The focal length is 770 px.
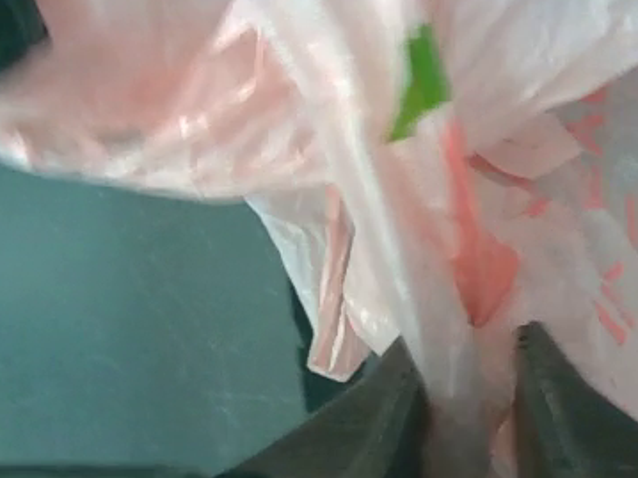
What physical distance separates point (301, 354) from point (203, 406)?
0.090 metres

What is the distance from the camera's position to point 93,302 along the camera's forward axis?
0.601 meters

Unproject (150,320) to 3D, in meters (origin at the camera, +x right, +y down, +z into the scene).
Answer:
(-0.110, 0.055, 0.557)

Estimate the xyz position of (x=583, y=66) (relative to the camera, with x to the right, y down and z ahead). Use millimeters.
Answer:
(59, -39, 164)

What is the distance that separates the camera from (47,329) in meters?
0.638

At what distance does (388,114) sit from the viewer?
110 mm

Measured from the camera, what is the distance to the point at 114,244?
0.588 m

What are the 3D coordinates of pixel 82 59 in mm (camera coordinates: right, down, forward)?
(-34, -27, 124)

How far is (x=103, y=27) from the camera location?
4.95 inches

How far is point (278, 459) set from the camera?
0.085 meters

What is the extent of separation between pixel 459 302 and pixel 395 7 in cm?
4.5

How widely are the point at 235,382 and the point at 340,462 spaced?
0.427 meters

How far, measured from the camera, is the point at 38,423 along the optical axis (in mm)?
637

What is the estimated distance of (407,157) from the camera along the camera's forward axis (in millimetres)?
113

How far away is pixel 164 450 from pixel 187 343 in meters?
0.074

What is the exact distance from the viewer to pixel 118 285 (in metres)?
0.583
